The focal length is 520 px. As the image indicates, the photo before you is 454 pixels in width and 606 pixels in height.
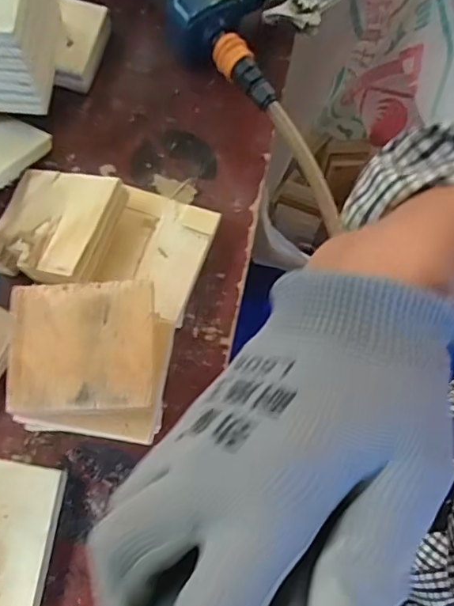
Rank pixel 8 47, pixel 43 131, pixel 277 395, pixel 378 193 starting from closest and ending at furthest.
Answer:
pixel 277 395 → pixel 378 193 → pixel 8 47 → pixel 43 131

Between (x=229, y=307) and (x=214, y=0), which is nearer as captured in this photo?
(x=229, y=307)

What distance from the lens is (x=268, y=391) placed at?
164 millimetres

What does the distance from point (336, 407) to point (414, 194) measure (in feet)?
0.463

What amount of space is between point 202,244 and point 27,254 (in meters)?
0.127

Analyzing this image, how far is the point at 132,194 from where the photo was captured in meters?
0.409

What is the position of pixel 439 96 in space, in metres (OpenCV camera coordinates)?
(0.229, -0.212, 0.623)

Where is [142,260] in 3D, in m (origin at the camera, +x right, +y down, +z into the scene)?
(-0.064, -0.026, 0.398)

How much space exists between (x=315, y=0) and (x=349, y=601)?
0.462 metres

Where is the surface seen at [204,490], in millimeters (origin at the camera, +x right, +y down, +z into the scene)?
(-7, 59, 152)

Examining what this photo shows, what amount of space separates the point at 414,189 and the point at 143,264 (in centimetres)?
20.7

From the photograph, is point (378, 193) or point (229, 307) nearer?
point (378, 193)

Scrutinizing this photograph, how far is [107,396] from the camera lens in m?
0.312

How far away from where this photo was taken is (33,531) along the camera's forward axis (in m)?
0.329

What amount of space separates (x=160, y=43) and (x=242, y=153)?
12.4 cm

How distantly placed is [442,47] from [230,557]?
0.639m

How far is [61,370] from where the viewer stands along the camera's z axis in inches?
12.45

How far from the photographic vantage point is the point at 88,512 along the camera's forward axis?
348mm

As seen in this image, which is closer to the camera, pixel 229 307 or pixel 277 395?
pixel 277 395

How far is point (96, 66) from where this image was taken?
1.527 ft

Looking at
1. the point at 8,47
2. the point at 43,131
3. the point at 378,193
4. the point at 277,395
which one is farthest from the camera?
the point at 43,131

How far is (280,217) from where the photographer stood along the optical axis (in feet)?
3.379

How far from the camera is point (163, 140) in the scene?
461 millimetres
